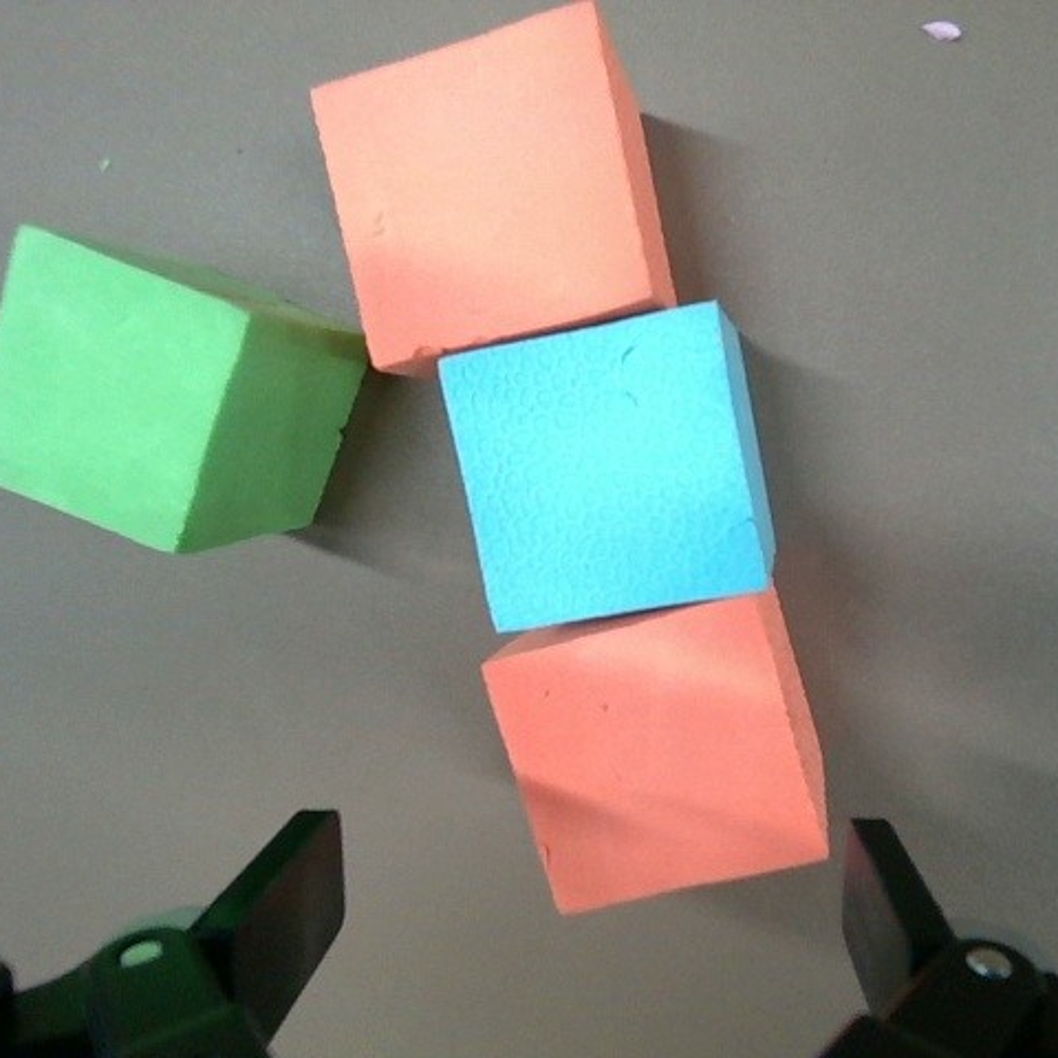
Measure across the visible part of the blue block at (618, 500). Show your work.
Actual span ≈ 5.8 cm
Edge pixels: (584, 329), (640, 608)
Span in pixels = √((640 - 584)² + (608 - 329)²) = 285 px
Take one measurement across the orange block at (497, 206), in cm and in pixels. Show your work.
Actual span ≈ 6.0 cm
Edge pixels: (452, 45), (533, 334)
Span in pixels = √((533 - 452)² + (334 - 45)²) = 300 px
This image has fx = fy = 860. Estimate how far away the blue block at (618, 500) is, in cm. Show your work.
Distance = focal length × actual span / span in pixels = 860 × 5.8 / 285 = 17.5 cm
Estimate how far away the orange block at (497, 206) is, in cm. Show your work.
Distance = focal length × actual span / span in pixels = 860 × 6.0 / 300 = 17.2 cm
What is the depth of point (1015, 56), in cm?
20.6
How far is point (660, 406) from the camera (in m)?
0.17
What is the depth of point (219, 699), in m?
0.27
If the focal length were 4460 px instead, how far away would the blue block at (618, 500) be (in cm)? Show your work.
Distance = focal length × actual span / span in pixels = 4460 × 5.8 / 285 = 90.8 cm
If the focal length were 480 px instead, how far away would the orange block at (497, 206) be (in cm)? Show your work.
Distance = focal length × actual span / span in pixels = 480 × 6.0 / 300 = 9.6 cm
